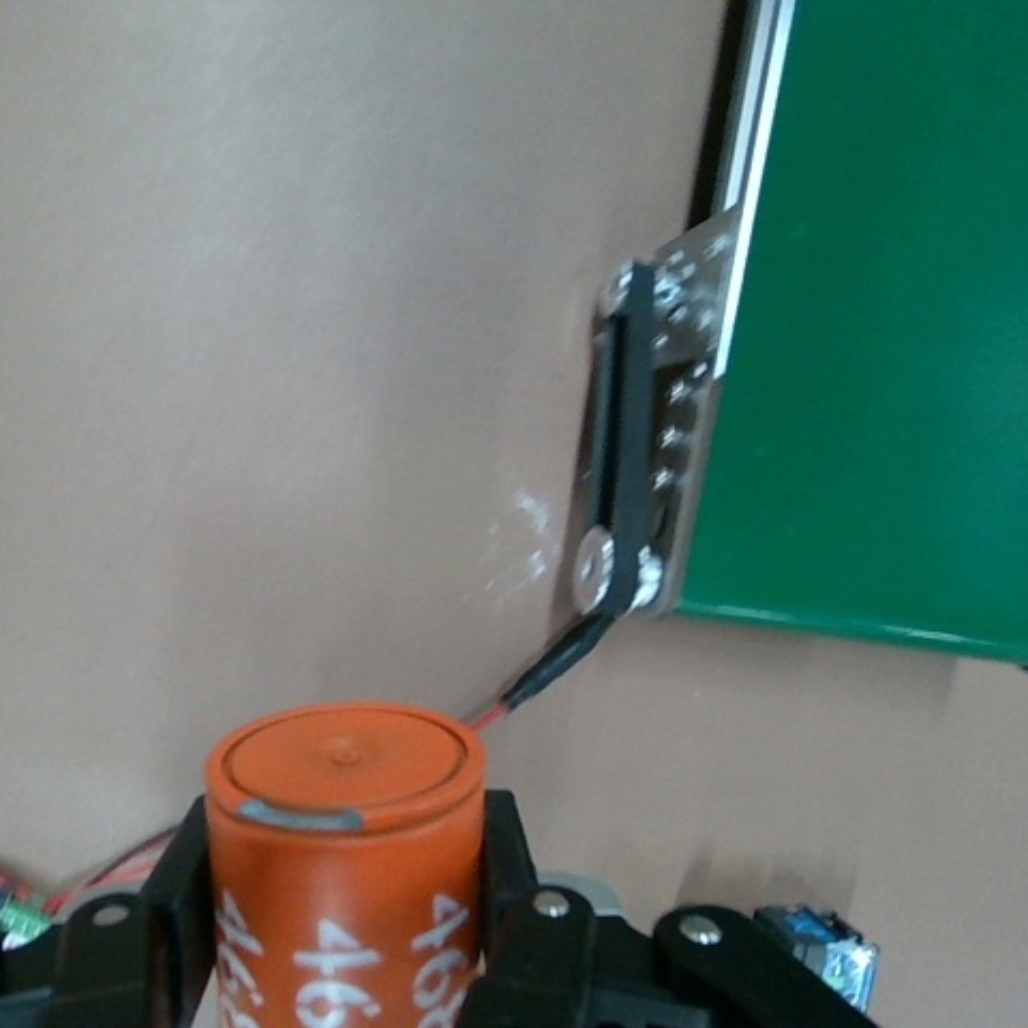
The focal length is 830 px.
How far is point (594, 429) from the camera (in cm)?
33.2
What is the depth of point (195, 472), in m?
0.31
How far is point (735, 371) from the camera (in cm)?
26.6
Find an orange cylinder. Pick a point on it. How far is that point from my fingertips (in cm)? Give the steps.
Where the fingertips would meet: at (355, 836), depth: about 16.4 cm
Orange cylinder: at (345, 808), depth: about 11.7 cm
Ahead = object depth - fingertip depth = 11.7 - 16.4 = -4.7 cm
Right of the fingertips: about 0.2 cm
Down from the fingertips: about -2.2 cm
Distance = sqrt(ahead^2 + right^2 + down^2) = sqrt((-4.7)^2 + 0.2^2 + (-2.2)^2) = 5.2 cm
